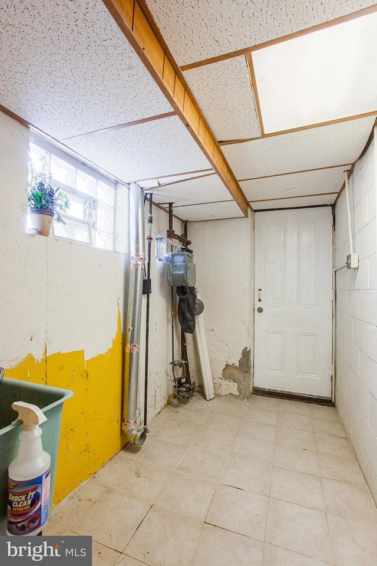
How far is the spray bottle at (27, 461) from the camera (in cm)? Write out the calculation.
Edges: (30, 404), (28, 535)
Real span ≈ 35.3 cm
Span in pixels = √((30 − 28)² + (535 − 404)²) = 131 px
Focal length ≈ 260 px
Distance = focal length × real span / span in pixels = 260 × 35.3 / 131 = 70.1 cm
